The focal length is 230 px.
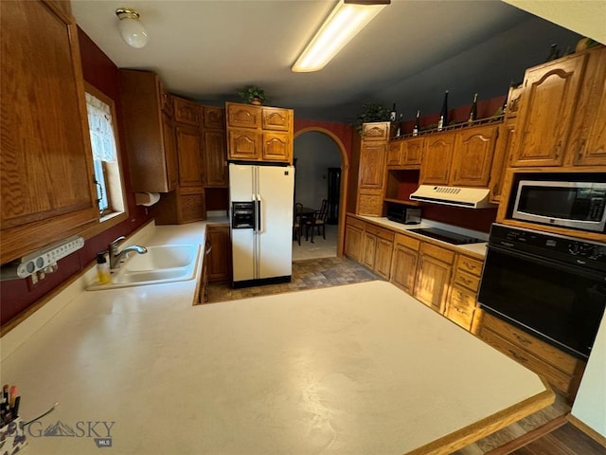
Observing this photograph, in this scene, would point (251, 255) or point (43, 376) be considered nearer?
point (43, 376)

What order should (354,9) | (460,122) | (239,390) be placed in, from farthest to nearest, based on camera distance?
(460,122) → (354,9) → (239,390)

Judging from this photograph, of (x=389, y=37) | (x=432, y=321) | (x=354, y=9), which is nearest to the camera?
(x=432, y=321)

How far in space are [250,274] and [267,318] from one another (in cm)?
231

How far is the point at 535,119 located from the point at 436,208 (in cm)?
163

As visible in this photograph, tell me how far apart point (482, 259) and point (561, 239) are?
594mm

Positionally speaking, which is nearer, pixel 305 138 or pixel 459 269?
pixel 459 269

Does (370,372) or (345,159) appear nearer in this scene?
(370,372)

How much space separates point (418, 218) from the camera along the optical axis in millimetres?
3510

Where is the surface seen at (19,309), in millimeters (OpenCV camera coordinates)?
(-1122, 324, 923)

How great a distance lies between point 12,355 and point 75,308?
1.02ft

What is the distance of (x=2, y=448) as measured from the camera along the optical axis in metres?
0.47

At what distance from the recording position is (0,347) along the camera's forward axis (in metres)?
0.82

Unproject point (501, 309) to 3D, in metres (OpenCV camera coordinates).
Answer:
(1.69, 0.70, 1.99)

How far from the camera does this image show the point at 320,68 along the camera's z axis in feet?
7.79

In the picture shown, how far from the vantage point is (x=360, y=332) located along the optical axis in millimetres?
979

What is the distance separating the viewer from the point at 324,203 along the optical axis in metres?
6.06

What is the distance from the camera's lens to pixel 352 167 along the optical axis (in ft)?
13.9

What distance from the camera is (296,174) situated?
7273 millimetres

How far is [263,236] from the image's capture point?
10.5 feet

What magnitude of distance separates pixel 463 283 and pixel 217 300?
2792mm

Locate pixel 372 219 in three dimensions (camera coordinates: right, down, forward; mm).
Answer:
(1123, -130, 3768)

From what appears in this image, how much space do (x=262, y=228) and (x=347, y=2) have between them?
2.38m
